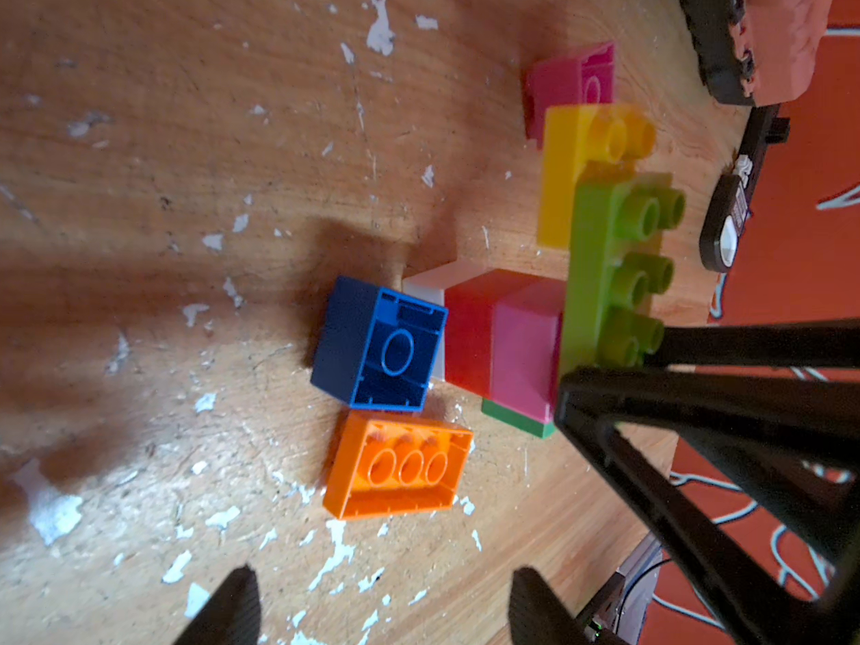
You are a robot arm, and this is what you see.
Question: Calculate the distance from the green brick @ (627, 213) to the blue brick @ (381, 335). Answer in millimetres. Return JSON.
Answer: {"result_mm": 68}

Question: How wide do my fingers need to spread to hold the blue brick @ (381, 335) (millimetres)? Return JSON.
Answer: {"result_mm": 36}

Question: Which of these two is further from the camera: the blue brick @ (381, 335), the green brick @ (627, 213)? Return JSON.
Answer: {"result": "blue brick"}

